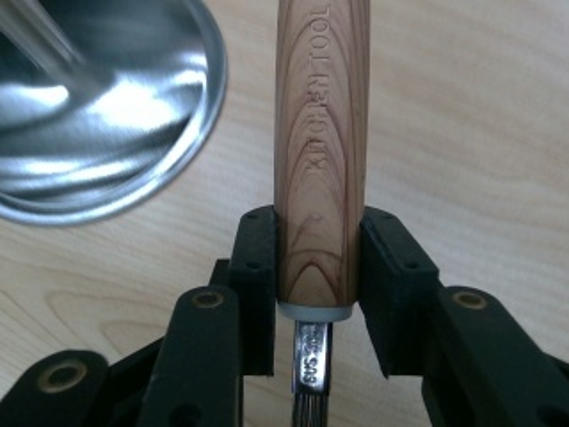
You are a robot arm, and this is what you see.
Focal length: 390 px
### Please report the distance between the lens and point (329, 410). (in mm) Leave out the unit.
148

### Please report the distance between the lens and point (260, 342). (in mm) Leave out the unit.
78

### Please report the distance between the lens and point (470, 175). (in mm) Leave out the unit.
170

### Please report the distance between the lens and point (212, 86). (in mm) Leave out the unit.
184

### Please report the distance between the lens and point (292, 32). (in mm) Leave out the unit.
92

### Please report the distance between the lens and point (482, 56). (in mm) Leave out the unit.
185

